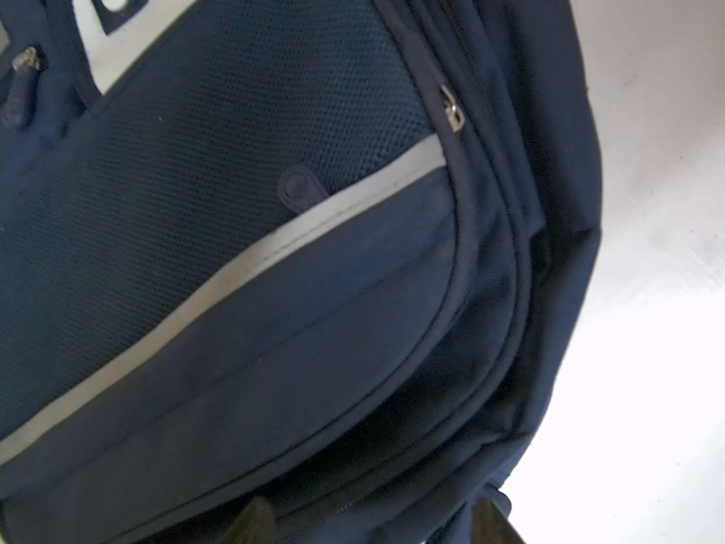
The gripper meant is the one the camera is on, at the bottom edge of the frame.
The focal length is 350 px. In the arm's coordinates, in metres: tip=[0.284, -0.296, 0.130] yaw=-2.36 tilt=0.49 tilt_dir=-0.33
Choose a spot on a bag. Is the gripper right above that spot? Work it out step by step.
Bag: at (182, 256)
Going straight down, the gripper lands at: (416, 403)
Error right in the image ≈ -0.079 m
Error up in the image ≈ 0.071 m
Image right, in the arm's axes = (cos(yaw), sin(yaw)) = (cos(-2.36), sin(-2.36)) = (-0.710, -0.704)
Image up, in the arm's axes = (-sin(yaw), cos(yaw)) = (0.704, -0.710)
Move = error right · image right + error up · image up = -0.079 · (-0.710, -0.704) + 0.071 · (0.704, -0.710) = (0.106, 0.005) m
Goal = tip + move = (0.284, -0.296) + (0.106, 0.005) = (0.390, -0.291) m
Distance to move = √(0.106² + 0.005²) = 0.106 m
Lined up (within 0.02 m)? 0.106 ≥ 0.02, so no
